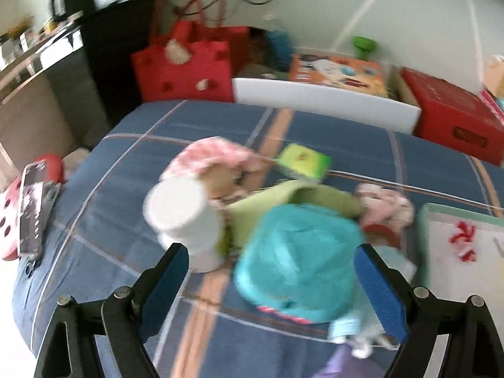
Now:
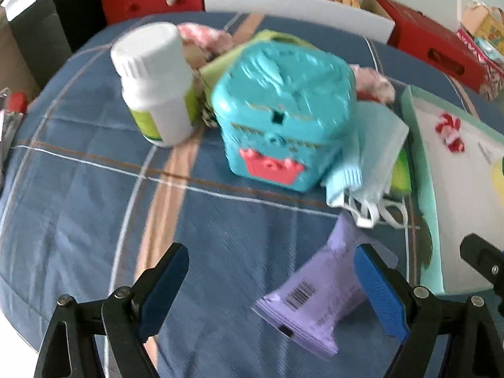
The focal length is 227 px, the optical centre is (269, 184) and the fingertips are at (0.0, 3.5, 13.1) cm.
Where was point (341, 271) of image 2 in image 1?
out of view
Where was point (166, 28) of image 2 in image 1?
[195, 194]
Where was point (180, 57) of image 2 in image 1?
[209, 218]
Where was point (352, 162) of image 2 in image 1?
[354, 314]
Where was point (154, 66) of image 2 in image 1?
[187, 231]
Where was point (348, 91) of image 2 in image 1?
[354, 268]
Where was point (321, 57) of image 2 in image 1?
[333, 230]
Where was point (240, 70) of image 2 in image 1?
[260, 251]
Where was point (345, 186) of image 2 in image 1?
[344, 333]
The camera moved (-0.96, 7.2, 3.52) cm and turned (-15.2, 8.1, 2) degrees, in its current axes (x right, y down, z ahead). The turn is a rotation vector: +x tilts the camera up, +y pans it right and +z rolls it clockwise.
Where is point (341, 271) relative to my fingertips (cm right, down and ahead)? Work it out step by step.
Same point in image 1: out of view, so can't triangulate
Depth by eye: about 12.7 cm
Right of the camera: about 4.4 cm
Down from the camera: about 5.3 cm
Offset = (right, down, depth) - fingertips = (4.4, 5.3, 12.7) - (0.0, 3.5, 13.1) = (4.4, 1.8, -0.4) cm
Between the fingers? maybe
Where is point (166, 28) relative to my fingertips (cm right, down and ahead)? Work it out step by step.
Same point in image 1: (195, 194)
Lens distortion: too large to triangulate
Depth by eye: about 11.7 cm
Right of the camera: about -7.1 cm
Down from the camera: about -10.7 cm
Offset = (right, down, depth) - fingertips = (-7.1, -10.7, 11.7) - (0.0, 3.5, 13.1) = (-7.1, -14.2, -1.4) cm
Between the fingers? no
